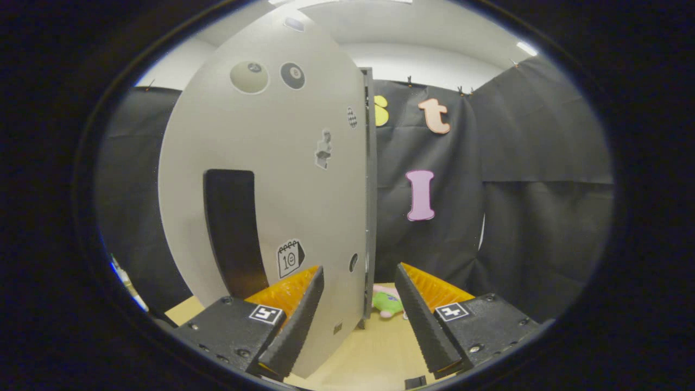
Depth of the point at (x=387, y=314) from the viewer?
approximately 19.9 inches
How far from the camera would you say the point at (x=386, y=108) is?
approximately 35.1 inches
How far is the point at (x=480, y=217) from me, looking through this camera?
approximately 32.7 inches
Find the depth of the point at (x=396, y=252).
approximately 36.5 inches
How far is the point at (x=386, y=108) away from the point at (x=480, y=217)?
approximately 36.6 inches
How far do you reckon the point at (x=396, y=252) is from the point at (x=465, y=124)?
approximately 39.5 inches
